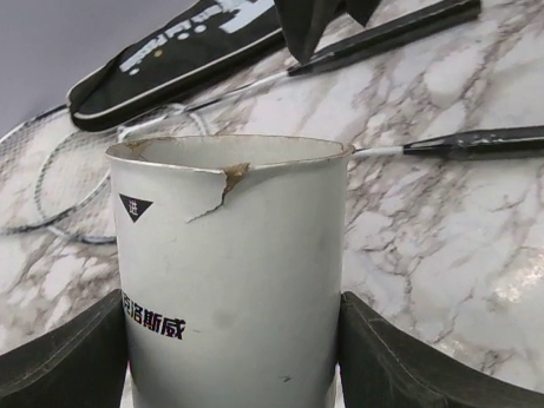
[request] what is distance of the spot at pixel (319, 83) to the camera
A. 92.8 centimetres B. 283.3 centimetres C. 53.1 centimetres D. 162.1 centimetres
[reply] C
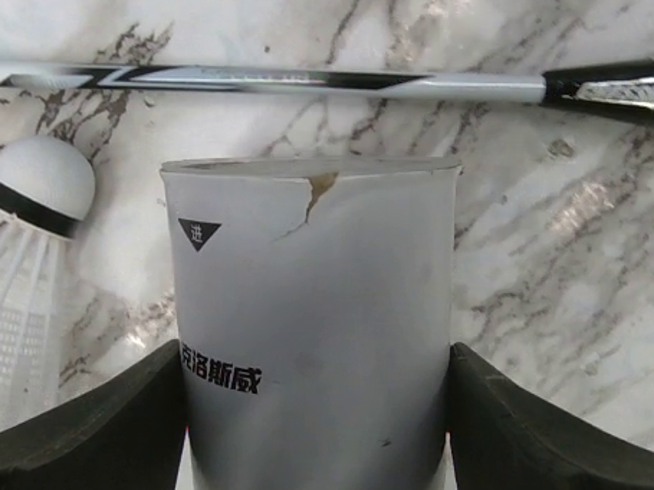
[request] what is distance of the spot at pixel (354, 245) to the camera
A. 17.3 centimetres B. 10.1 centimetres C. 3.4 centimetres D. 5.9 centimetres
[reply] B
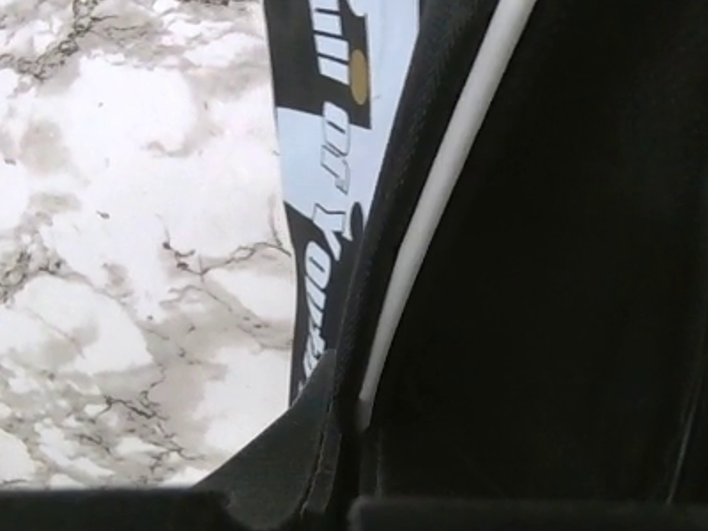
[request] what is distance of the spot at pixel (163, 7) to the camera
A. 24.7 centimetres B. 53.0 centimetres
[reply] A
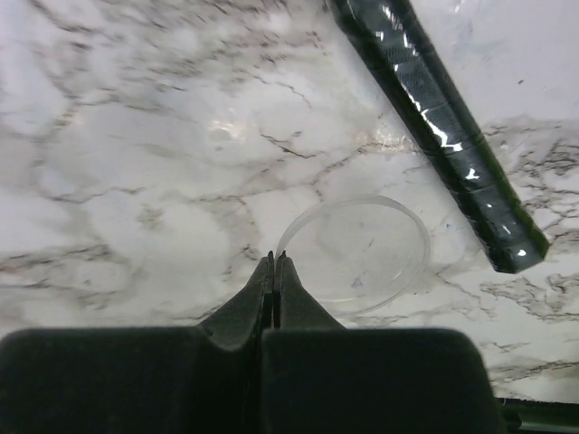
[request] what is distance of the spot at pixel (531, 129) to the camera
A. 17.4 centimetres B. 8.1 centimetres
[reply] A
